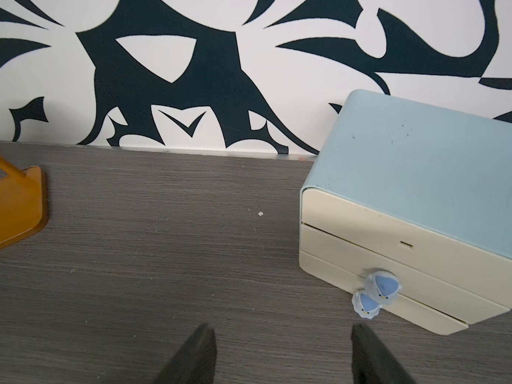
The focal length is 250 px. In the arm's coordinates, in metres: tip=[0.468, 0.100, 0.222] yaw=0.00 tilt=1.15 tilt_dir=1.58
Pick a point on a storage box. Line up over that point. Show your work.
Storage box: pixel (426, 192)
Where the gripper would land: (293, 380)
Error right in the image ≈ 0.100 m
Error up in the image ≈ 0.094 m
Image right, in the arm's axes = (cos(yaw), sin(yaw)) = (cos(0.00), sin(0.00)) = (1.000, 0.000)
Image up, in the arm's axes = (-sin(yaw), cos(yaw)) = (0.000, 1.000)
Move = error right × image right + error up × image up = 0.100 × (1.000, 0.000) + 0.094 × (0.000, 1.000) = (0.100, 0.094) m
Target = tip + move = (0.468, 0.100) + (0.100, 0.094) = (0.568, 0.194) m
Distance to move = √(0.100² + 0.094²) = 0.137 m
Lined up already (within 0.02 m)? 0.137 ≥ 0.02, so no
